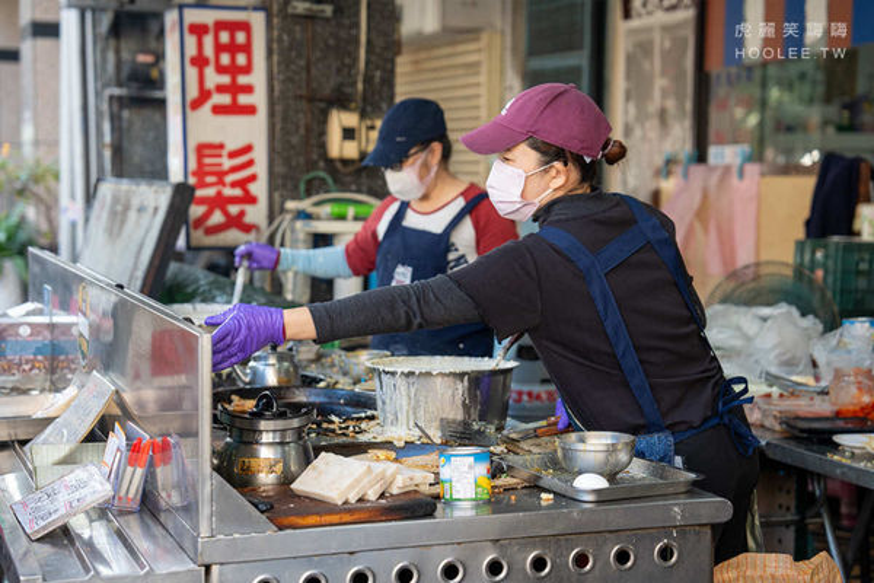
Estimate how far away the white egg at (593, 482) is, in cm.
254.9
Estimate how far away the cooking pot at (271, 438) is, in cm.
264.1
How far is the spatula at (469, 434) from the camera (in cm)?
315.4
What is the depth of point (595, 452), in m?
2.62
